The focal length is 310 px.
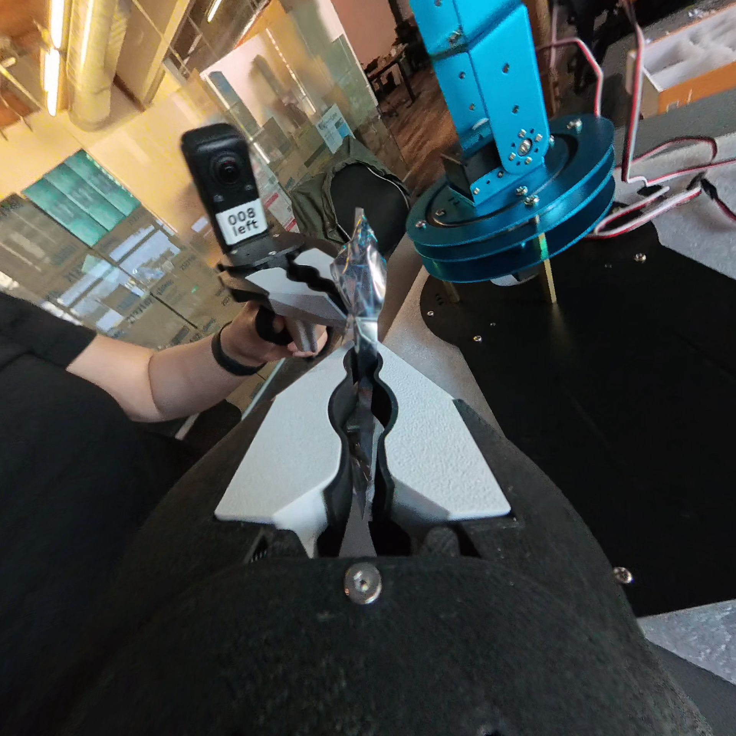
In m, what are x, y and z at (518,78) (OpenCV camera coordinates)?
(0.069, -0.134, 0.142)

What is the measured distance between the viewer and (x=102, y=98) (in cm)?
371.2

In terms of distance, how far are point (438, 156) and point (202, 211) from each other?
2.731 metres

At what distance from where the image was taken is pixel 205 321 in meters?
2.207

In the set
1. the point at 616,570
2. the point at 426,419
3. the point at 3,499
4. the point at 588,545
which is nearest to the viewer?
the point at 588,545

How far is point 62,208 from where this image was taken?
5.414ft

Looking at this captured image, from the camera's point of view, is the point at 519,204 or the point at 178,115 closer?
the point at 519,204

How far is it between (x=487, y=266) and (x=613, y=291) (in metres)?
0.075

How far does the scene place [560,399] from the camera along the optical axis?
0.534 ft

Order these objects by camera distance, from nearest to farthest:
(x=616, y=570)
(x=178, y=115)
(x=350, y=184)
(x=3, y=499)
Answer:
(x=616, y=570) < (x=3, y=499) < (x=350, y=184) < (x=178, y=115)

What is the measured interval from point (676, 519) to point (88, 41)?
16.669ft

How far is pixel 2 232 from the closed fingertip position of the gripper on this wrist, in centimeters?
239.6

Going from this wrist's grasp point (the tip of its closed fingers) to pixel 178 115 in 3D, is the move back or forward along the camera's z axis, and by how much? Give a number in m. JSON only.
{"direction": "forward", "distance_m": 1.852}

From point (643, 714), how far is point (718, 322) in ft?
0.590

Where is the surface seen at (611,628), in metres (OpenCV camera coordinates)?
(0.038, 0.041, 0.048)

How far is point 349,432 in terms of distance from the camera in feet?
0.446

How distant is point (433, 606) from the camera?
4.7 cm

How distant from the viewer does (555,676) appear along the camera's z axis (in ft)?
0.134

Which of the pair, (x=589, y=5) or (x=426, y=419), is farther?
(x=589, y=5)

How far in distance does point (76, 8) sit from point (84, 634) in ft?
16.031

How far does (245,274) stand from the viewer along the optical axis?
0.236 m

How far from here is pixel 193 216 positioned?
211.2 cm

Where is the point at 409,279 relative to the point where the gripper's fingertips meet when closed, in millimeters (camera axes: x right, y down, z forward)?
(46, -82, 177)

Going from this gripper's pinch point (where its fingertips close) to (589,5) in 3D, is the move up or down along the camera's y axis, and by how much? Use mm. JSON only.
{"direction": "up", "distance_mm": 1963}

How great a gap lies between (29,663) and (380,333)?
34.3 cm

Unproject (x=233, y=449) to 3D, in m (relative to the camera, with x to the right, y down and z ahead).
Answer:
(-0.035, 0.021, 0.079)

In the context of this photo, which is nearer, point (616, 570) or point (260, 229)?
point (616, 570)
